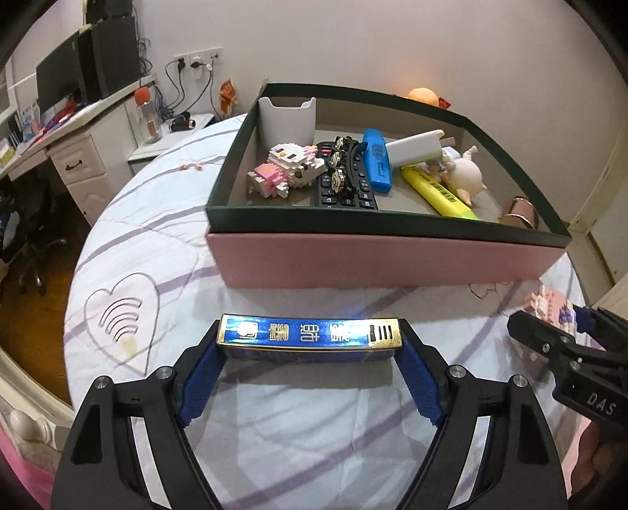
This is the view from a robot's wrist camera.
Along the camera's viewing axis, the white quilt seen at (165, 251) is 14.5 centimetres out.
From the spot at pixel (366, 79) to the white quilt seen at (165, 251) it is 115.3 centimetres.
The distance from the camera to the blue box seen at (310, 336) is 9.6 centimetres.
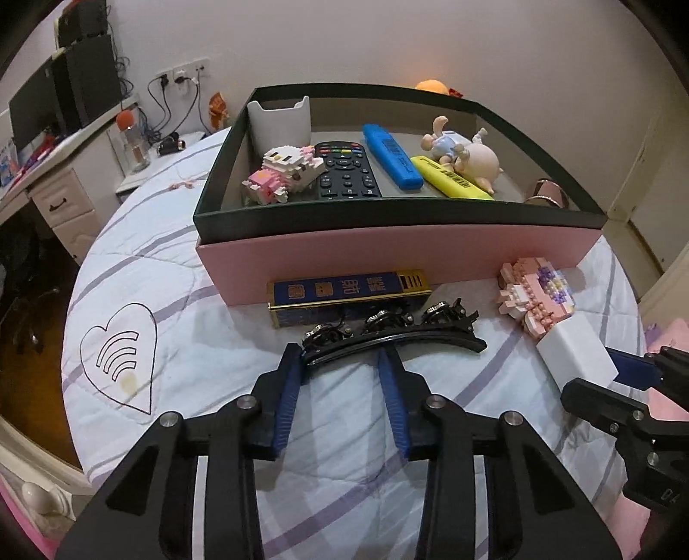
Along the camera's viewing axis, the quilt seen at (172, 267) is 14.3 centimetres out.
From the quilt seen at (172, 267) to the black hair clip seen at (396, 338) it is 13.8 centimetres.
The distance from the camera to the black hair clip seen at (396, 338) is 11.9 centimetres.
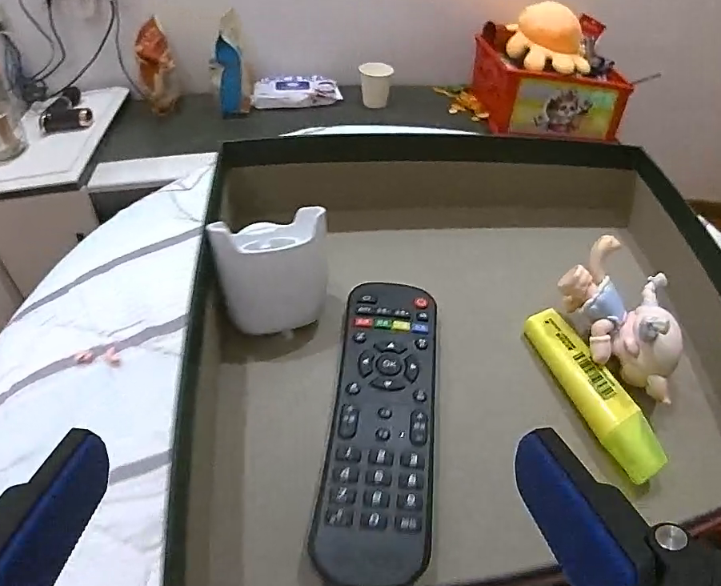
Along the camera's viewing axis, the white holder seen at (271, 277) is 21.5 centimetres out.
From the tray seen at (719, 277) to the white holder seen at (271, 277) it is 24.6 centimetres.
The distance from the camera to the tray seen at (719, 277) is 22.7 centimetres.
